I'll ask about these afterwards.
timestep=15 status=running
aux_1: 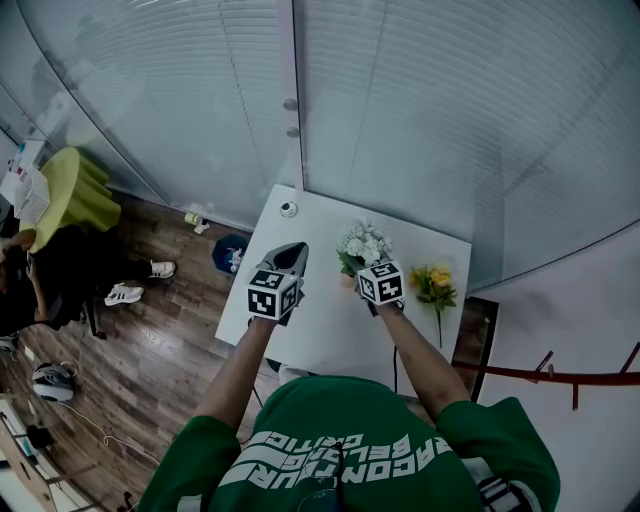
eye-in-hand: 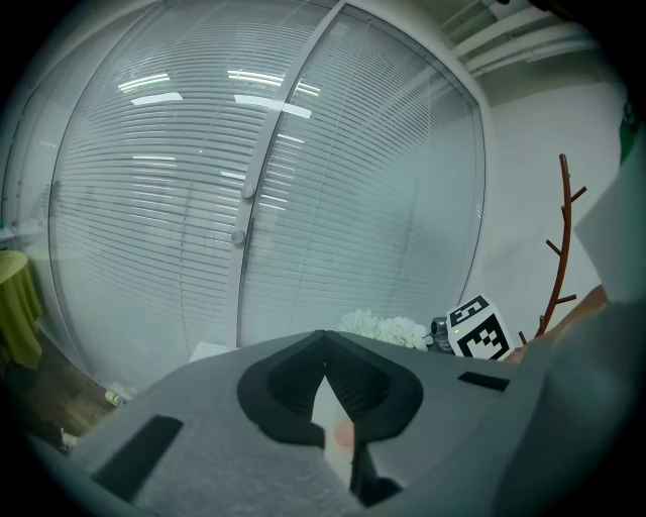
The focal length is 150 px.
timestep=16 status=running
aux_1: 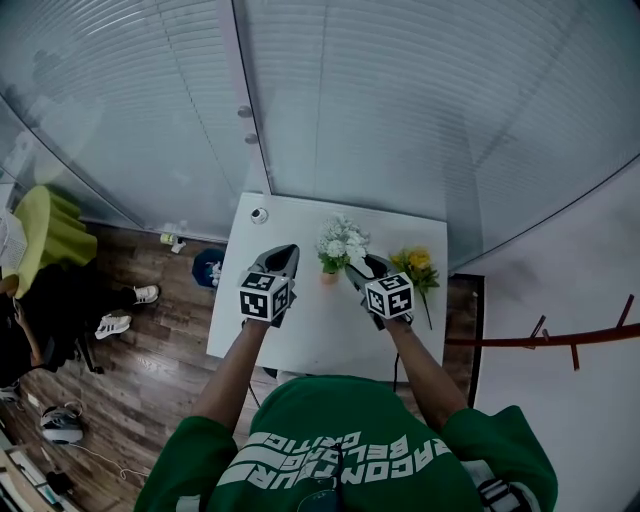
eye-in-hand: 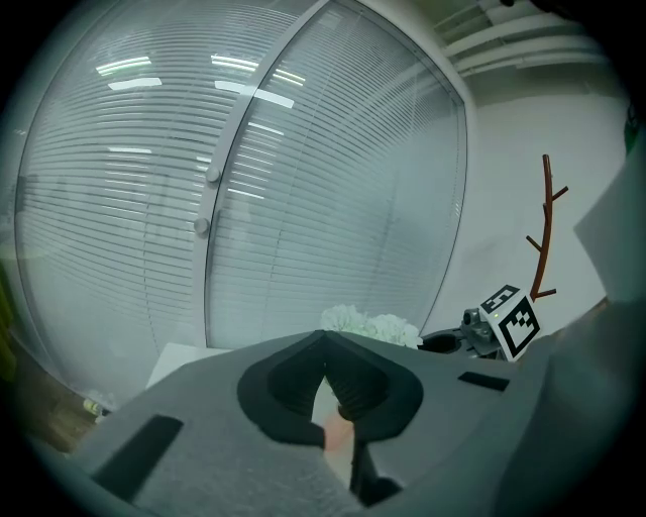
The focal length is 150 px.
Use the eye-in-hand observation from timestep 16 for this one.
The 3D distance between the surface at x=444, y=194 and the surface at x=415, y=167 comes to 277 mm.
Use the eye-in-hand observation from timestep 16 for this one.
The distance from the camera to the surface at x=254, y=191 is 324 mm.
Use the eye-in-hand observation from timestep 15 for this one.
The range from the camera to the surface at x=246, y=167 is 318 mm.
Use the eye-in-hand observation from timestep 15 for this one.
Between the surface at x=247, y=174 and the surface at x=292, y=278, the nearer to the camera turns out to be the surface at x=247, y=174.
